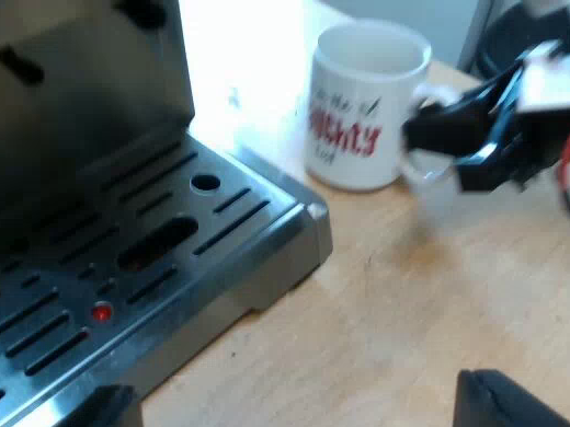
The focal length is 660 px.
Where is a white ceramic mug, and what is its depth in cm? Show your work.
Location: (362, 104)
Opposite edges: (376, 187), (390, 23)
Apparent span = sqrt((390 - 376)^2 + (187 - 23)^2) = 165 px
Real span ≈ 11.7 cm
Depth = focal length * real span / apparent span = 660 * 11.7 / 165 = 46.8 cm
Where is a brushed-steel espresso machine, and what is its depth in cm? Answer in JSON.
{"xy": [49, 122], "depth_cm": 36.8}
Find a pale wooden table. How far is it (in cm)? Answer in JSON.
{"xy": [357, 361], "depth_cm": 40.8}
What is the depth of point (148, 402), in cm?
37.5
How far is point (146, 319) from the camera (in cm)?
34.4
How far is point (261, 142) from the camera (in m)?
0.537
